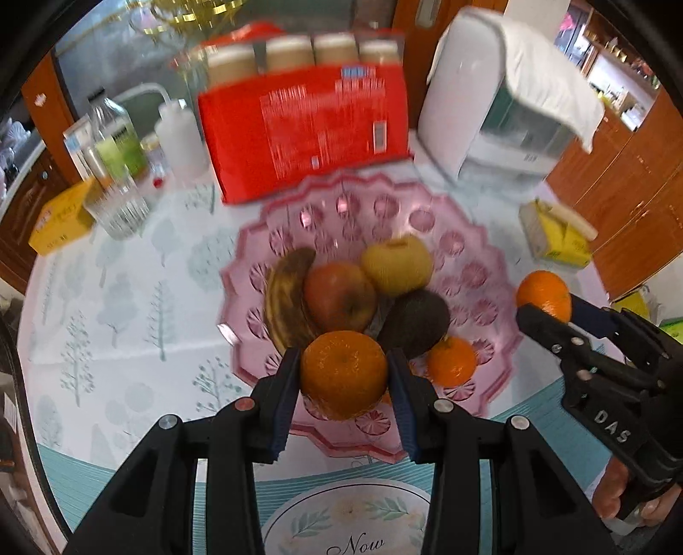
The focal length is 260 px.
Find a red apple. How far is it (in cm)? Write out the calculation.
Pixel: (340, 296)
Edges: (304, 297), (378, 296)
Size in pixels = √((378 - 304)² + (297 - 296)²) = 74 px
Physical size ≈ 6.2 cm
Depth = focal length × physical size / size in pixels = 260 × 6.2 / 74 = 21.8 cm
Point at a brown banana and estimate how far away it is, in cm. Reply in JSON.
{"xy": [286, 299], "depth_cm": 20.7}
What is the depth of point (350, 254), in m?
0.29
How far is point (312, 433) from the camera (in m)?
0.16
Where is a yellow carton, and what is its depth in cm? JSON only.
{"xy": [558, 235], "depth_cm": 29.8}
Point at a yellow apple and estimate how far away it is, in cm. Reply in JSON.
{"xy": [397, 264], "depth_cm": 22.7}
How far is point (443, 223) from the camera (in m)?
0.27
